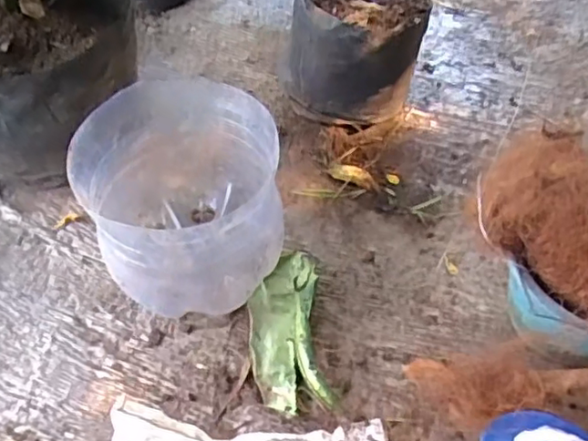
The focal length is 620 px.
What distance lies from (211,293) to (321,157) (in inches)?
13.54

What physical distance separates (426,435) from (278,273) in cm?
29.6

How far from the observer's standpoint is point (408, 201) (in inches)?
38.75

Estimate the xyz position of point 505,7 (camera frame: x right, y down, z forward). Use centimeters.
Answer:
(43.1, -43.4, 126.3)

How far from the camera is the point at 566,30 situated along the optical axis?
1.215 metres

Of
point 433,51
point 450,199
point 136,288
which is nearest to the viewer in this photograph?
point 136,288

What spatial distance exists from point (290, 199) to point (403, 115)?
0.885 feet

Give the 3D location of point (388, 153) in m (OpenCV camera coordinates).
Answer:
(0.156, -0.110, 1.018)

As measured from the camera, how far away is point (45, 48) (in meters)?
0.856

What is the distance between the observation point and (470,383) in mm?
725

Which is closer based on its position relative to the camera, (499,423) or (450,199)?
(499,423)

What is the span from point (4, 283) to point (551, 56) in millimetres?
1029

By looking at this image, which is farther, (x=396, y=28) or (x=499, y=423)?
(x=396, y=28)

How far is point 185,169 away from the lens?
97.9 centimetres

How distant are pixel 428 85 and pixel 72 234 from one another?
2.196 feet

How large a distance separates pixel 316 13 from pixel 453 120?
0.338 meters

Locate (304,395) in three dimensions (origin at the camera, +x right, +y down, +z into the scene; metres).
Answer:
(0.013, 0.223, 0.786)

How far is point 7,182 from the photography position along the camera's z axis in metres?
0.972

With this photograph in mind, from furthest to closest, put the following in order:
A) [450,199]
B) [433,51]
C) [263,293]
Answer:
[433,51] → [450,199] → [263,293]

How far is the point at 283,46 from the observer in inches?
46.68

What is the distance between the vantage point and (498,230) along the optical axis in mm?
698

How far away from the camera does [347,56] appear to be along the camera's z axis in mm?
892

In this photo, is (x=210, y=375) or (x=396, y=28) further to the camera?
(x=396, y=28)
